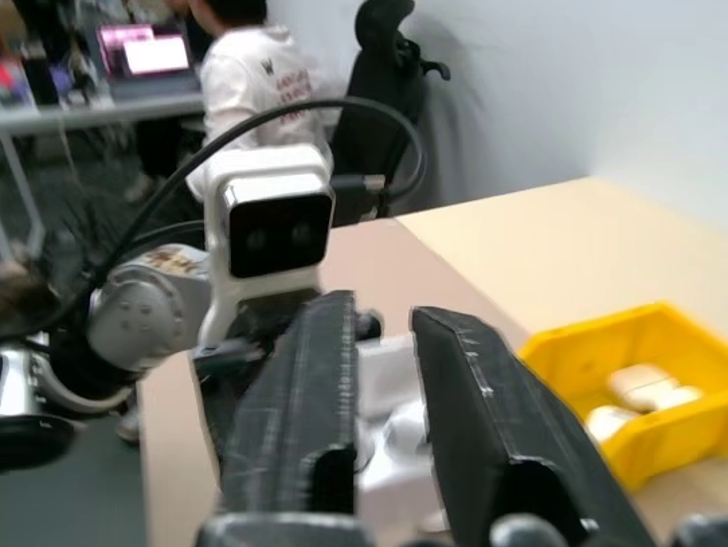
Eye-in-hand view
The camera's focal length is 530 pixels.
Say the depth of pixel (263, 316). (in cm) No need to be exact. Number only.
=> 22
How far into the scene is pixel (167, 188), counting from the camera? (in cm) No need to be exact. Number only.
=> 26
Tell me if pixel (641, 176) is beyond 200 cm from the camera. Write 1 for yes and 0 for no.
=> 0
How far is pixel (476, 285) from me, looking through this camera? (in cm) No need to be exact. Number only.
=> 63
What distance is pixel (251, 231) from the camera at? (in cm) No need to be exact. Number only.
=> 21
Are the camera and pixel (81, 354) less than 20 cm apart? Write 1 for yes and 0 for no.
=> 0
